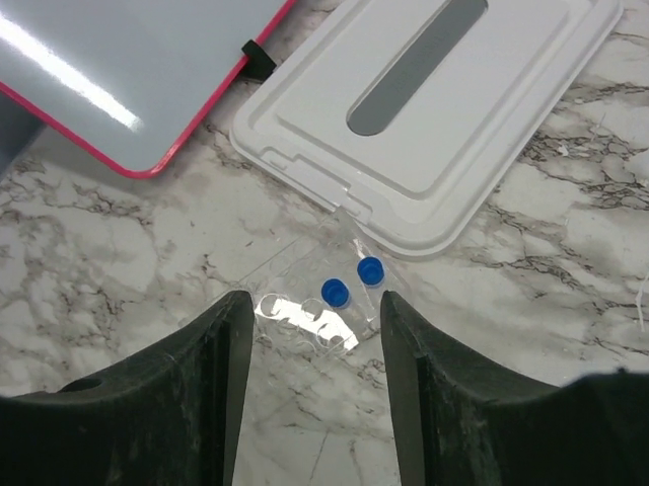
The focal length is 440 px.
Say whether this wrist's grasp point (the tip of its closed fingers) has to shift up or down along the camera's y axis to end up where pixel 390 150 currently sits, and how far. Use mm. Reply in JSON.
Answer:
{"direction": "up", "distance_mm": 89}

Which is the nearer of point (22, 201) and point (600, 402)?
point (600, 402)

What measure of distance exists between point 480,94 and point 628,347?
0.201 meters

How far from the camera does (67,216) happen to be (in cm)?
39.0

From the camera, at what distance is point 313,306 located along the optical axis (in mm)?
307

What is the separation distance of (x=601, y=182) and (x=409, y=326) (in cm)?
26.4

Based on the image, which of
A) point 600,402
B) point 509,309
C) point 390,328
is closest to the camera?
point 600,402

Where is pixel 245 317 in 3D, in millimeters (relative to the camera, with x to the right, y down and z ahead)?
(-24, 23, 136)

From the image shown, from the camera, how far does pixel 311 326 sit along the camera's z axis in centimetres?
30.2

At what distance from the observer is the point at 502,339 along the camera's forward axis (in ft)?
0.891

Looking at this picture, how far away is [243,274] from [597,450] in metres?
0.307

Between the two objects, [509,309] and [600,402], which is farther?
[509,309]

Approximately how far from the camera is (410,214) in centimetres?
30.9

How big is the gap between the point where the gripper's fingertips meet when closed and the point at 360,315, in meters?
0.153

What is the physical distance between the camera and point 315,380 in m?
0.286

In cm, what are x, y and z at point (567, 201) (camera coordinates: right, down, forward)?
(16.7, -2.8, 29.8)

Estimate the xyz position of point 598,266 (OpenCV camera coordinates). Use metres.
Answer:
(0.175, 0.015, 0.277)

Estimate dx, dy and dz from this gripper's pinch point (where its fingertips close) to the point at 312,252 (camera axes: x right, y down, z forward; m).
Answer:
(-0.006, -0.013, 0.175)

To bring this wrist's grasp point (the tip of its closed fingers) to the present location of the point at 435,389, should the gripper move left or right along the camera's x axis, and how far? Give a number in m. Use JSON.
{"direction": "right", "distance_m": 0.021}

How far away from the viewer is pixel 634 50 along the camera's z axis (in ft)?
1.101

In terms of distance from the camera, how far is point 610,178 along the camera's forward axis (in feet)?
0.979

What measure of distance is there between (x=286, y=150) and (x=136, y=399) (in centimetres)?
29.8

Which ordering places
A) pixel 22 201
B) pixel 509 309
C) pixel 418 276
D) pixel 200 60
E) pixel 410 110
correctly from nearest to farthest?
pixel 509 309 < pixel 418 276 < pixel 410 110 < pixel 200 60 < pixel 22 201

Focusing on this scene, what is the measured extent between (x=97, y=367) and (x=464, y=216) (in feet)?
0.938

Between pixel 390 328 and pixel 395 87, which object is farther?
pixel 395 87

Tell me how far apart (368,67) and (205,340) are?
0.321m

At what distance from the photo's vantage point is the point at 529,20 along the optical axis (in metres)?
0.352
